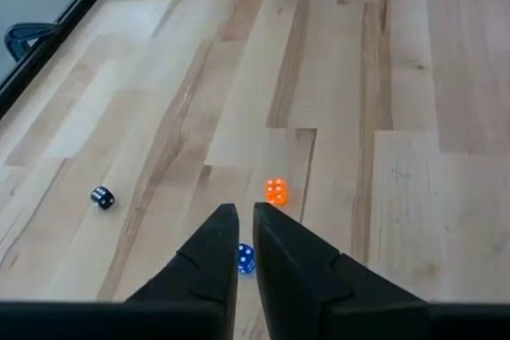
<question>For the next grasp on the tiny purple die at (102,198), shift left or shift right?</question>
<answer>Should be left.</answer>
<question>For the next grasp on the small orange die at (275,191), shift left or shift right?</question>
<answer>Should be right.</answer>
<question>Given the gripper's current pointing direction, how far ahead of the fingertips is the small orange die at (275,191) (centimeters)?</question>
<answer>It's 16.7 centimeters.</answer>
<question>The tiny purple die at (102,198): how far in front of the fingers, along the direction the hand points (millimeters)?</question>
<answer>192 millimeters in the pointing direction.</answer>
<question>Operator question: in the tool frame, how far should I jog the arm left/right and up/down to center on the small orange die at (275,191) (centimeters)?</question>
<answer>The gripper should go 3.8 centimeters to the right and 7.4 centimeters down.</answer>
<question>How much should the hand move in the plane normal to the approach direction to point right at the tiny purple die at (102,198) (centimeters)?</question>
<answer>The in-plane displacement from the gripper axis to the tiny purple die at (102,198) amounts to 9.7 centimeters to the left and 9.3 centimeters down.</answer>
